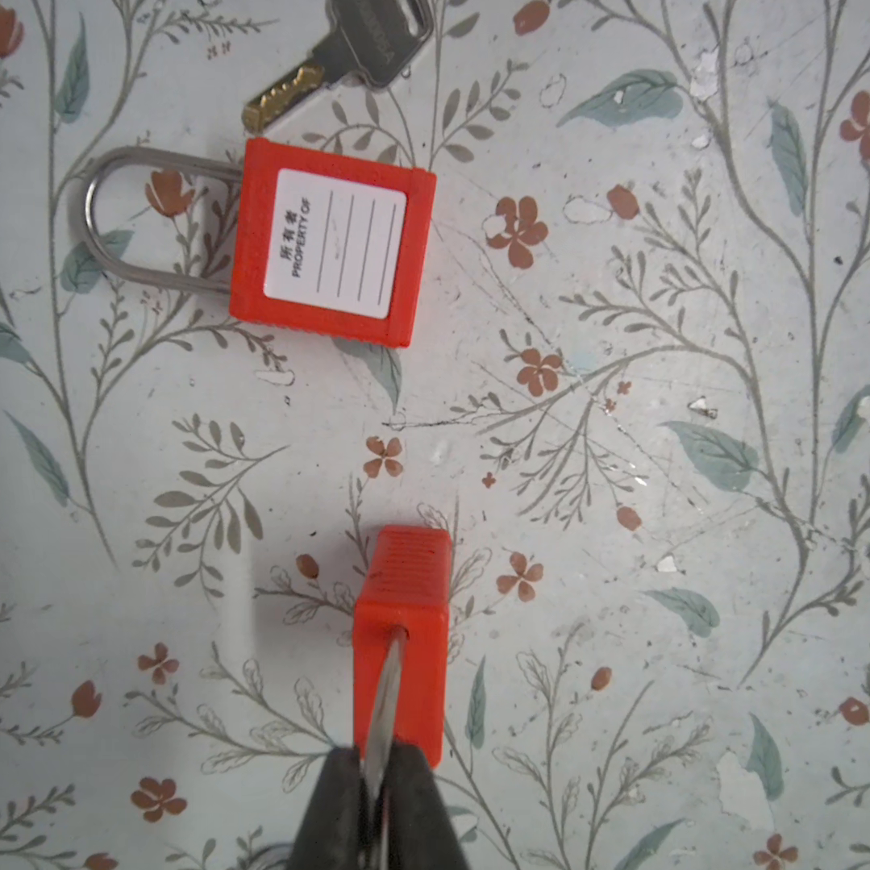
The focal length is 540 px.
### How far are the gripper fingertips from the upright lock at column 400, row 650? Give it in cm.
2.3 cm

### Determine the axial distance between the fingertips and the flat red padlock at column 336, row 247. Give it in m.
0.076 m

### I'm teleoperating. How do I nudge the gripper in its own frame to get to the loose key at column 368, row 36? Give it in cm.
right 0.1 cm; up 11.7 cm; forward 10.8 cm

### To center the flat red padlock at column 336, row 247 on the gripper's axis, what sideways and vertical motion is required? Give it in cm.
left 0.8 cm; up 7.3 cm

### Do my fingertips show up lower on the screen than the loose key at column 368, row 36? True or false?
true

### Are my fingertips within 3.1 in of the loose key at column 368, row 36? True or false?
false

